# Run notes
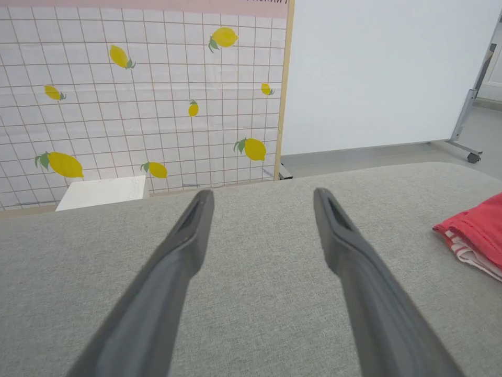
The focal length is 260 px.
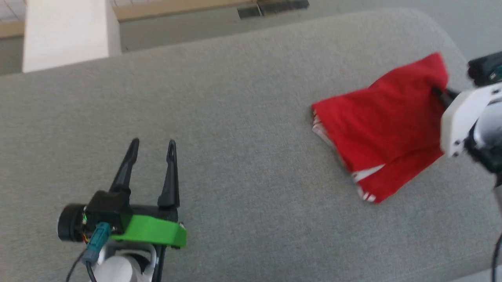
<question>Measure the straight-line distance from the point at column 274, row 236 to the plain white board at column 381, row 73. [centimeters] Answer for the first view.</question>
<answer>~111 centimetres</answer>
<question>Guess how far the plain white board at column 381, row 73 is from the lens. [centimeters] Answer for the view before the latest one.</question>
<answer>~108 centimetres</answer>
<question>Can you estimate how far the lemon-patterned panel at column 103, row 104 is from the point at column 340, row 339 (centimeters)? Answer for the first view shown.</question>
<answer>~77 centimetres</answer>
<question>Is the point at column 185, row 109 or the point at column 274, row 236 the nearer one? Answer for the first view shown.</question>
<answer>the point at column 274, row 236</answer>
